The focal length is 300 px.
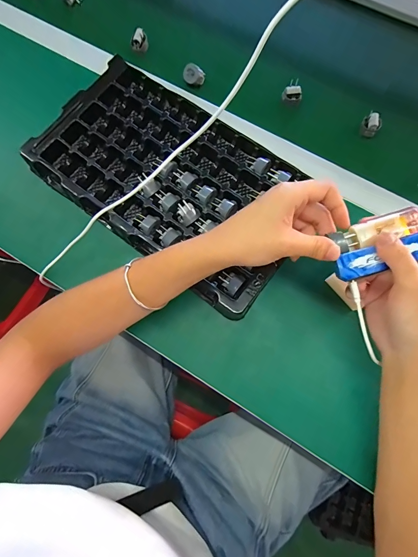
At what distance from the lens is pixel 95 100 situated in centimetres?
42.0

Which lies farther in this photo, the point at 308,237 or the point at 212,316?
the point at 212,316

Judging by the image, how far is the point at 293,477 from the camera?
46.0 centimetres

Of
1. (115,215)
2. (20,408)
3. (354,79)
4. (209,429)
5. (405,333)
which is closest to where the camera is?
(405,333)

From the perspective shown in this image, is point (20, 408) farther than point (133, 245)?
No

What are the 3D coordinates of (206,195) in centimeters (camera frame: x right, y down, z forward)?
(-0.3, -10.6, 38.4)

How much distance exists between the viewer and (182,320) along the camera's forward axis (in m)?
0.36

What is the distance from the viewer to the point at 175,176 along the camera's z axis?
1.300 ft

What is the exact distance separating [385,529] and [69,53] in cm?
136.0

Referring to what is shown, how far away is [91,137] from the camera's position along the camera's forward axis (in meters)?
0.42

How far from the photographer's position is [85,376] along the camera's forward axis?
497 millimetres

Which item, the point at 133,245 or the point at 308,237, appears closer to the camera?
the point at 308,237

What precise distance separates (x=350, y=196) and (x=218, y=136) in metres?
0.20

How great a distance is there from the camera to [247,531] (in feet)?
1.44

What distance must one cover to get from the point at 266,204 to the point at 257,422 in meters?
0.39

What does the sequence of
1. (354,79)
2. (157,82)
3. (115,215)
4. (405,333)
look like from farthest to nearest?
(354,79) → (157,82) → (115,215) → (405,333)

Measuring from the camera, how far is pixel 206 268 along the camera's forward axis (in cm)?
29.9

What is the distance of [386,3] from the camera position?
1.863ft

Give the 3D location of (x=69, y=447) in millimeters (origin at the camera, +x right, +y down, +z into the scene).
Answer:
(-210, 255, 464)

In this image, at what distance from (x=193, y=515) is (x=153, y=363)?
0.23 m

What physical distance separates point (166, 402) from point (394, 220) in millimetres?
458

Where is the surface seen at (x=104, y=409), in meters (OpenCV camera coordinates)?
(-0.161, 0.202, 0.472)

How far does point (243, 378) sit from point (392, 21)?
72.7 centimetres
